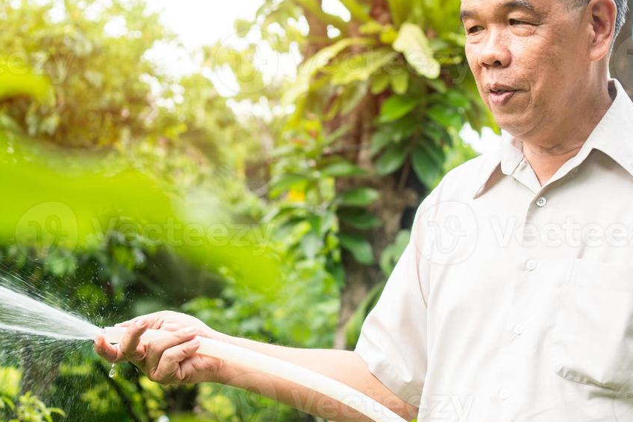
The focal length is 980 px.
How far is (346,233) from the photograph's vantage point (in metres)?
4.16

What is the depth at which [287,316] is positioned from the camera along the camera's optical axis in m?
5.78

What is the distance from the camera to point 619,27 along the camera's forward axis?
6.89 ft

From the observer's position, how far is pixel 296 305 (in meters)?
5.89

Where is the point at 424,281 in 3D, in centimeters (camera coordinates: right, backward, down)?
(25, -223, 16)

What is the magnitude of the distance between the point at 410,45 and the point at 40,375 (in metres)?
1.82

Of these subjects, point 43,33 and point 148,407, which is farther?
point 43,33

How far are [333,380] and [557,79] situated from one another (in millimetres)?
747

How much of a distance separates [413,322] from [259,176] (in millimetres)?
9363

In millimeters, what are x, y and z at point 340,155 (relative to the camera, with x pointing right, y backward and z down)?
(104, -4253, -239)

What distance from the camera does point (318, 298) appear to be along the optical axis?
606 cm

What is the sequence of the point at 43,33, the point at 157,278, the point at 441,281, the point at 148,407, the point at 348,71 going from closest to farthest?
the point at 441,281, the point at 348,71, the point at 157,278, the point at 148,407, the point at 43,33

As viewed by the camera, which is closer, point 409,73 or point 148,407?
point 409,73

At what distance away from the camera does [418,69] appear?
3656 millimetres

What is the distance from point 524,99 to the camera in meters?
1.97

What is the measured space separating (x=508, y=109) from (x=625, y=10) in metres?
0.40

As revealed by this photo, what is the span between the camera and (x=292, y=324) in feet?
18.9

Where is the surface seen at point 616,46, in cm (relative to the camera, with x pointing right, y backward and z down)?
(121, -399, -66)

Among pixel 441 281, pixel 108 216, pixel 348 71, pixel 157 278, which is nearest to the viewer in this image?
pixel 108 216

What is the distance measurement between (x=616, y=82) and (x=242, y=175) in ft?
20.4

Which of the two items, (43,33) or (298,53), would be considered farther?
(43,33)

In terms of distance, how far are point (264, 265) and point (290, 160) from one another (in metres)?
3.99

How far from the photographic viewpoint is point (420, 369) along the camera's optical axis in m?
2.22
